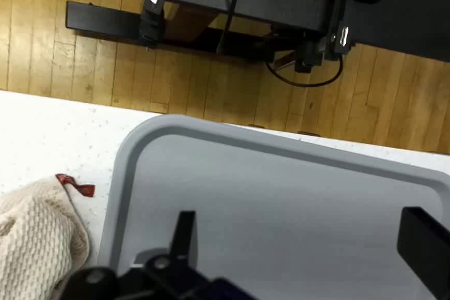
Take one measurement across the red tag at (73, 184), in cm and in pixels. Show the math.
Actual size: about 3.6 cm
Edge pixels: (57, 178), (94, 192)
Size in the image = sqrt((94 - 57)^2 + (192 - 178)^2) = 40 px
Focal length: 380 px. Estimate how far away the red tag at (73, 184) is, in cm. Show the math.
Depth = focal length * actual size / size in the image = 380 * 3.6 / 40 = 34.2 cm
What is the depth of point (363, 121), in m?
1.375
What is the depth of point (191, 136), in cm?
37.9
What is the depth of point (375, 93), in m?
1.365
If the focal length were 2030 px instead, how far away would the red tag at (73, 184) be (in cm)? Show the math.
Depth = focal length * actual size / size in the image = 2030 * 3.6 / 40 = 182.7 cm
